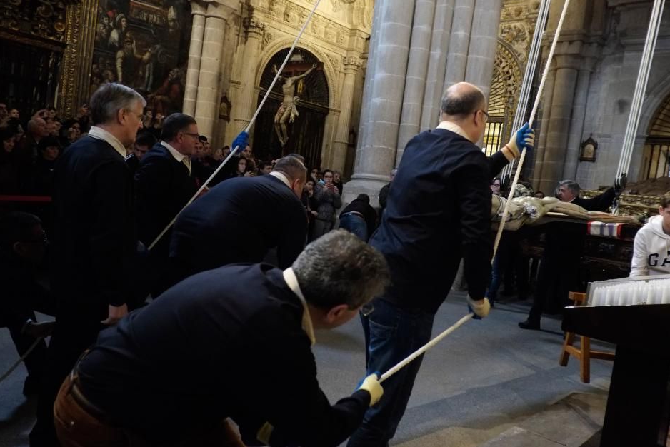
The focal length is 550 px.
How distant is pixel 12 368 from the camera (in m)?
2.65

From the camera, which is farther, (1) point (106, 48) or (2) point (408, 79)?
(1) point (106, 48)

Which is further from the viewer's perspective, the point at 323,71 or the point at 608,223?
the point at 323,71

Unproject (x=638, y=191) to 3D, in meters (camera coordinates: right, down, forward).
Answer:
(4.21, -0.44, 7.68)

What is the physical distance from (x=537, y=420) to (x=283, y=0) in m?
13.5

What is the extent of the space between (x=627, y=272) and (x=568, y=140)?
7.71 meters

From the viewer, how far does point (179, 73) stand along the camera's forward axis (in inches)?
499

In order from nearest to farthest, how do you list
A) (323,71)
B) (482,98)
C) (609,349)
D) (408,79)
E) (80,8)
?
(482,98) → (609,349) → (408,79) → (80,8) → (323,71)

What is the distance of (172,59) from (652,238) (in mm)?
11016

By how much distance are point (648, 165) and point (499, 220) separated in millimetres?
8849

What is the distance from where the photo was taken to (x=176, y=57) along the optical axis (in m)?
12.6

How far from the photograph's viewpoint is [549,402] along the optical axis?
12.5ft

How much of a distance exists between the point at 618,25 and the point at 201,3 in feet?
30.9

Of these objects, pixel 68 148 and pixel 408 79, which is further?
pixel 408 79

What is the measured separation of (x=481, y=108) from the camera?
242 cm

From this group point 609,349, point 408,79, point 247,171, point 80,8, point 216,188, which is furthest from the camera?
point 80,8

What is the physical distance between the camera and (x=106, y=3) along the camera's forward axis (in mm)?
11440

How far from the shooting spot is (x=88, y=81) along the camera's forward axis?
37.0 ft

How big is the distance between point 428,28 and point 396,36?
1.40 feet

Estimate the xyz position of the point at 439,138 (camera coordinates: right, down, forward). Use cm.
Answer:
(45, -37, 238)

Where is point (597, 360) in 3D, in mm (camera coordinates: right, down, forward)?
(2415, 1258, 5088)

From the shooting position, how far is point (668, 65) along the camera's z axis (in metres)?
11.6

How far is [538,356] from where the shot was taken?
497cm
